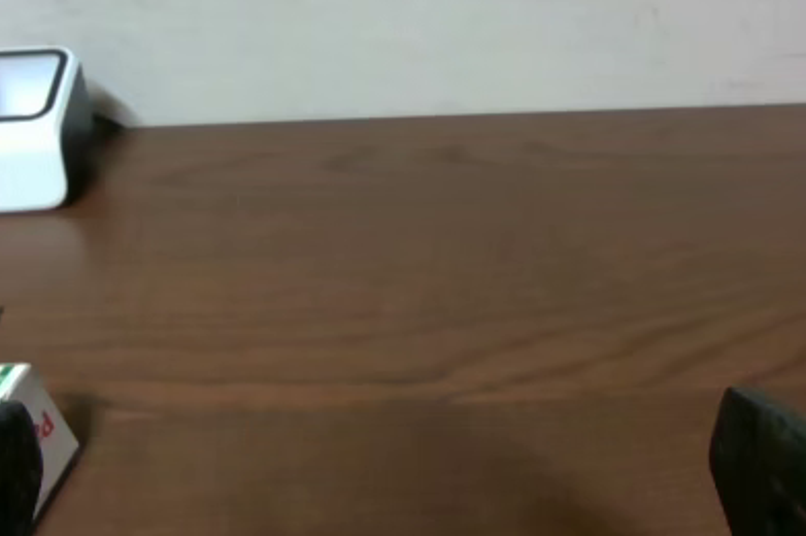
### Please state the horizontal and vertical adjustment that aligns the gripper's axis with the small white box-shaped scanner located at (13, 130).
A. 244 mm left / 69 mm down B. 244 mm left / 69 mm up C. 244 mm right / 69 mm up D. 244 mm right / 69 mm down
A.

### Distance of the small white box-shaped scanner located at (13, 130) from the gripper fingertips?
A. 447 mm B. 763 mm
A.

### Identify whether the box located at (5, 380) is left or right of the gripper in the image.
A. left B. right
A.

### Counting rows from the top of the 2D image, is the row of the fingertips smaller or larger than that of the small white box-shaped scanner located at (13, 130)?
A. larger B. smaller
A.

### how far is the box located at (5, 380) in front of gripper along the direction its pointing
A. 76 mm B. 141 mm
B.

